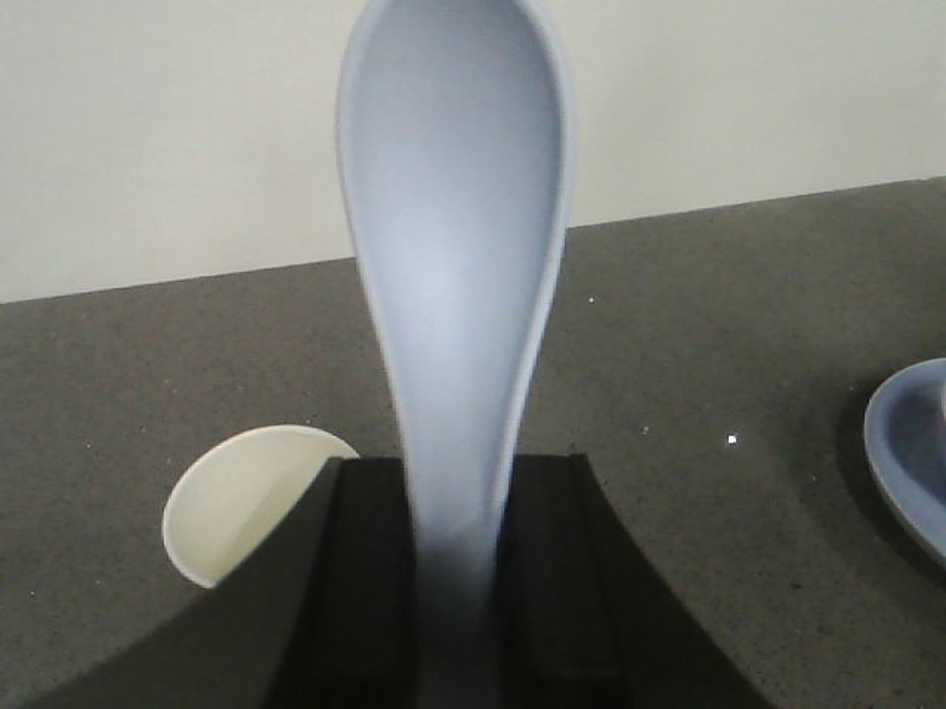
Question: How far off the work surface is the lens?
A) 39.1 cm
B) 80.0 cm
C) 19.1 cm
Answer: A

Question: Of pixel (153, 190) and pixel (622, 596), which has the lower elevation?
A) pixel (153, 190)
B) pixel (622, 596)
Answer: A

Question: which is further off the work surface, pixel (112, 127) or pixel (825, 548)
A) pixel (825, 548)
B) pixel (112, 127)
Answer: B

